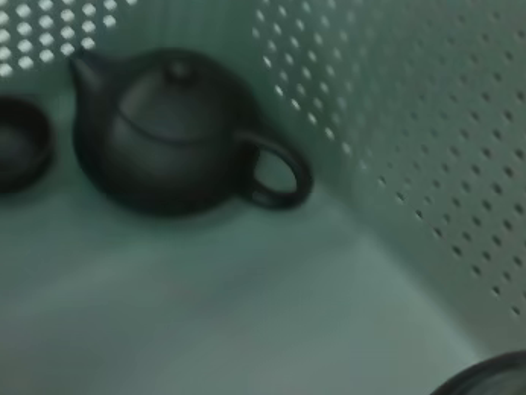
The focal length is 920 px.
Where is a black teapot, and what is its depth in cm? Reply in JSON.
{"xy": [171, 132], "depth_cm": 36.7}
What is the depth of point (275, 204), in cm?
40.1
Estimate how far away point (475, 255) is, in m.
0.356
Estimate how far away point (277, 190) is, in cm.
40.9
